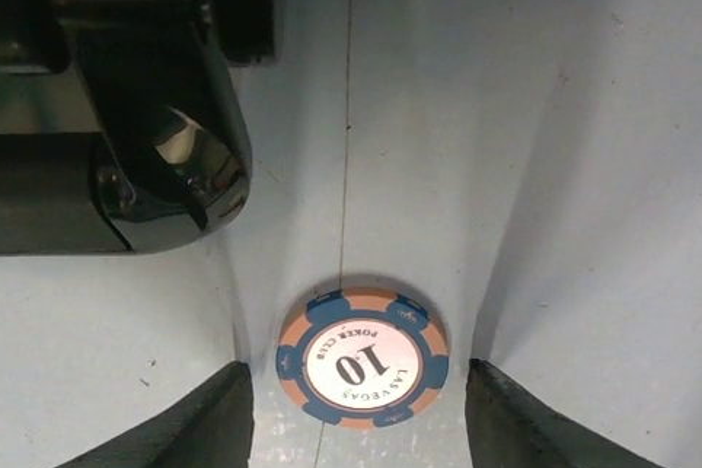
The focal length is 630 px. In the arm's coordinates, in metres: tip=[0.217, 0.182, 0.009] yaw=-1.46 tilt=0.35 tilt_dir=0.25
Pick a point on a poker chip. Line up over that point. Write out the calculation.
Poker chip: at (361, 343)
Where the gripper would land: (358, 373)
Error right in the picture ~ 0.001 m
Error up in the picture ~ 0.010 m
Picture right, in the arm's axes = (cos(yaw), sin(yaw)) = (cos(-1.46), sin(-1.46)) = (0.111, -0.994)
Picture up, in the arm's axes = (-sin(yaw), cos(yaw)) = (0.994, 0.111)
Move = error right * picture right + error up * picture up = 0.001 * (0.111, -0.994) + 0.010 * (0.994, 0.111) = (0.010, 0.000) m
Goal = tip + move = (0.217, 0.182) + (0.010, 0.000) = (0.227, 0.182) m
Length of the move = sqrt(0.010**2 + 0.000**2) = 0.010 m
Lined up before the move (within 0.02 m)? 0.010 < 0.02, so yes
